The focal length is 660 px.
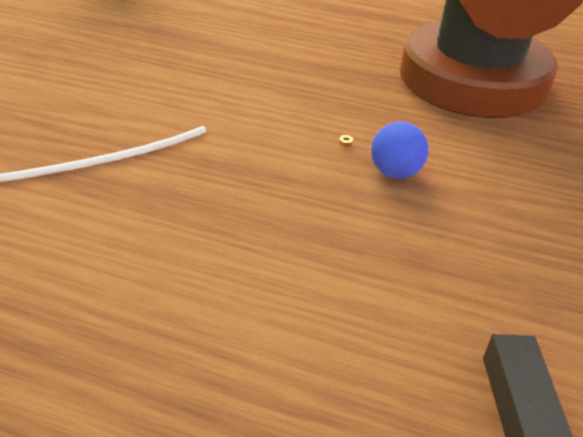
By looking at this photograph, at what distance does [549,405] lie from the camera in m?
0.33

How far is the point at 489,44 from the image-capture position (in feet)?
1.88

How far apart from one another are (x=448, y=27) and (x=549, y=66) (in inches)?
3.82

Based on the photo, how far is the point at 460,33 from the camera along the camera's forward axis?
58.2 centimetres

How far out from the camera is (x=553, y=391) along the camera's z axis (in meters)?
0.34

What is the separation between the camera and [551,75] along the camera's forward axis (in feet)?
1.94

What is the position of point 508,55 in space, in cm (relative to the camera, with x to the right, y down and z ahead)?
(18.9, -14.2, 58.1)

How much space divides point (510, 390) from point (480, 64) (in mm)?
338

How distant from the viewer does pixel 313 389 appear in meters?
0.36

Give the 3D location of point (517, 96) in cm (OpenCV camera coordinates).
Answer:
(19.5, -10.5, 57.6)

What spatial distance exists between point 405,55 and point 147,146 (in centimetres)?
26.0

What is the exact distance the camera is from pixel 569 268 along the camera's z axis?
0.45m

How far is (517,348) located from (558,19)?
311mm

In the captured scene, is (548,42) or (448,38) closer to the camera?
(448,38)

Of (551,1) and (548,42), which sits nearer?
(551,1)

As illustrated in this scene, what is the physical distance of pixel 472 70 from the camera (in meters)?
0.58

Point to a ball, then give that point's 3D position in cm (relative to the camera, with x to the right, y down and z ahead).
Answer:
(399, 150), at (7.8, -4.9, 48.2)
